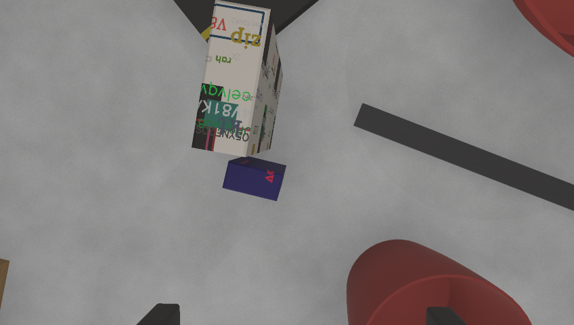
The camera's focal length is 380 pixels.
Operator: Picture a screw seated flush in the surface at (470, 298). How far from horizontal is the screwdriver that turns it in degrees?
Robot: 6 deg
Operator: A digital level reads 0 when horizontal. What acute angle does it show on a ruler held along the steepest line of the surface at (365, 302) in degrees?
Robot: 88 deg
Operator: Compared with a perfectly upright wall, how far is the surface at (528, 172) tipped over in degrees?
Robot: 90 deg
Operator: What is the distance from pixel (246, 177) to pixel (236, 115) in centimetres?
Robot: 5.6 centimetres
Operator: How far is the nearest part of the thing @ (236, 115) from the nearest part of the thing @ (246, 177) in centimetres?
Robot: 0.6 centimetres
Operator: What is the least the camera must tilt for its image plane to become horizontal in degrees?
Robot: 3 deg
